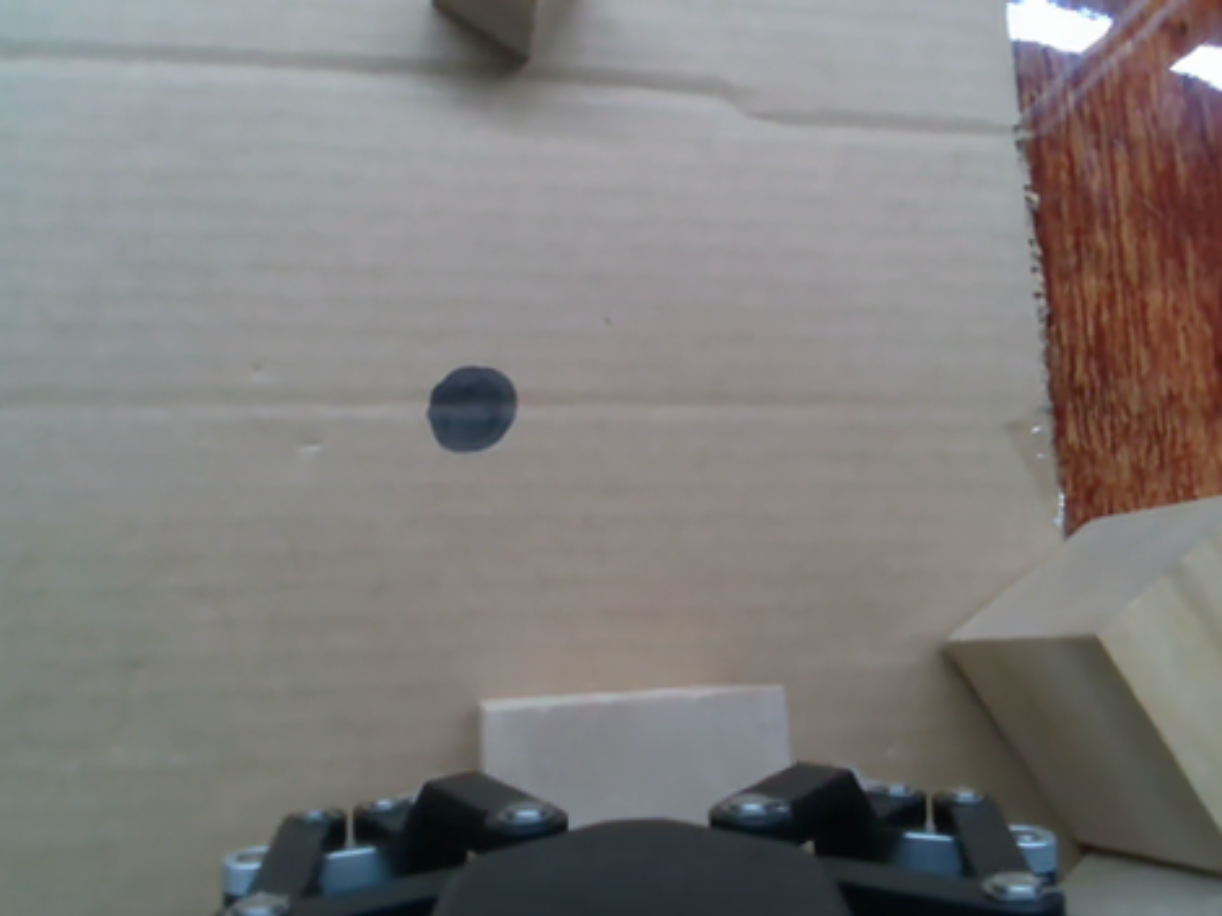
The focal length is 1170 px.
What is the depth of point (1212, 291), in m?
0.339
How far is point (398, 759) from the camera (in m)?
0.271
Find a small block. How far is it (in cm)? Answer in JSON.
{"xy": [642, 753], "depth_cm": 22.5}
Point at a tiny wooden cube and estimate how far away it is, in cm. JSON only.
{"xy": [1174, 673], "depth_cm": 24.5}
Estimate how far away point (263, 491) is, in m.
0.277
